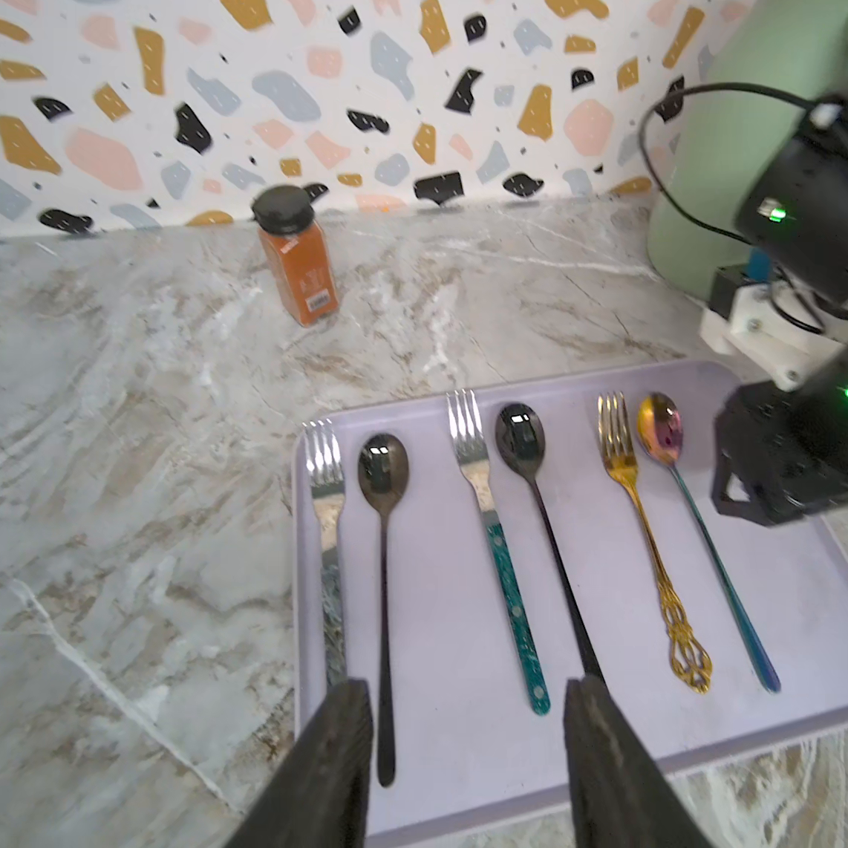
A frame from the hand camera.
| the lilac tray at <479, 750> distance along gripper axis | 112mm |
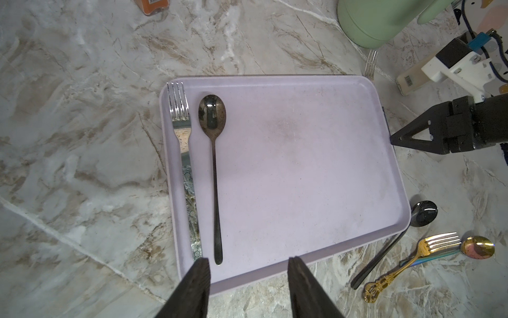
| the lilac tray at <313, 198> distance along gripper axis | 158mm |
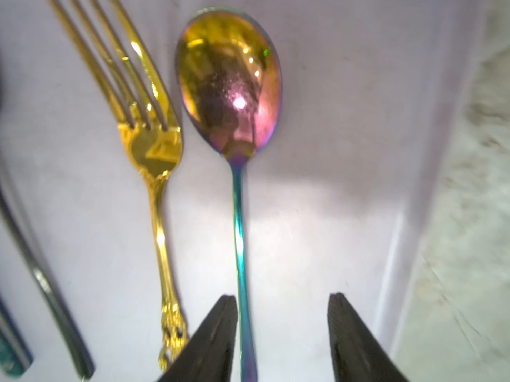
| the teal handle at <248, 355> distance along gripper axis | 23mm |
